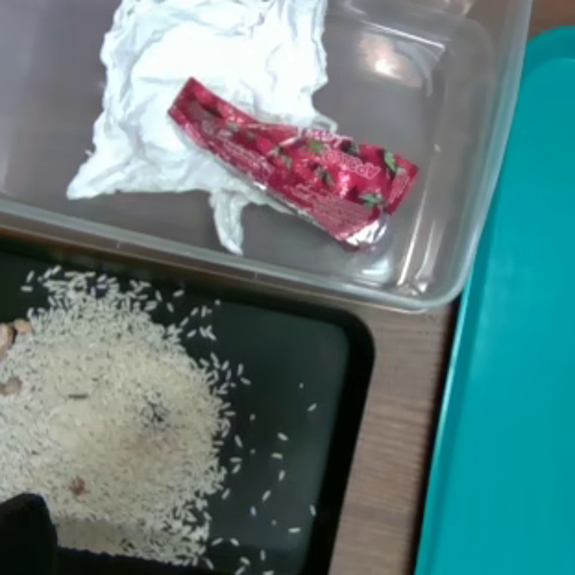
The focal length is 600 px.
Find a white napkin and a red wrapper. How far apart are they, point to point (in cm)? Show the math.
White napkin: pixel (196, 74), depth ~ 33.2 cm
Red wrapper: pixel (296, 158), depth ~ 33.5 cm
Offset across the image ~ 7.2 cm
Depth offset = 33.5 - 33.2 = 0.3 cm
Total distance = sqrt(offset across the image**2 + depth offset**2) = sqrt(7.2**2 + 0.3**2) = 7.2 cm
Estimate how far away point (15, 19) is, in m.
0.356
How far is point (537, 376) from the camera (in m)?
0.390
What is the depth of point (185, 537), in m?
0.369
